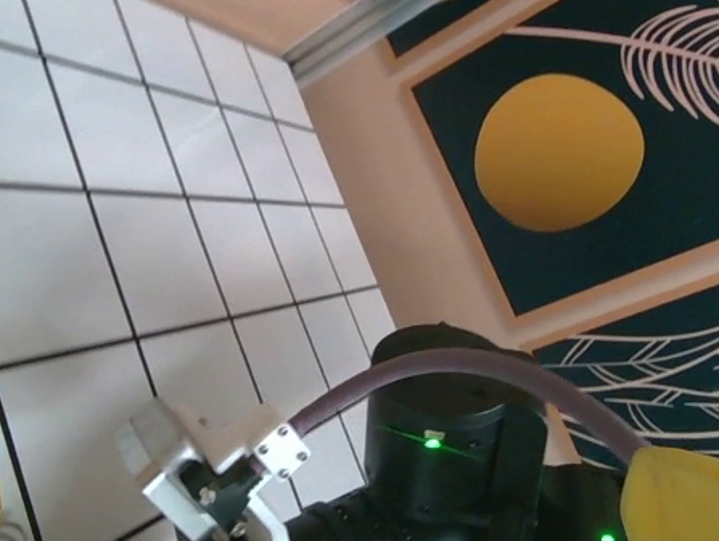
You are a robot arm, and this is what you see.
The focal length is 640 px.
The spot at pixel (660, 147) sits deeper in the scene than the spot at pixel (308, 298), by 0.112 m.
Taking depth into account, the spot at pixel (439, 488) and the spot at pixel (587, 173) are 0.557 m apart.
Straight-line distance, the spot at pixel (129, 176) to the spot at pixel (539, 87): 0.500 m.
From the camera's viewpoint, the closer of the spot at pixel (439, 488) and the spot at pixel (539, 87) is the spot at pixel (439, 488).
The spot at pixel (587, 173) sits 0.728 m from the camera.
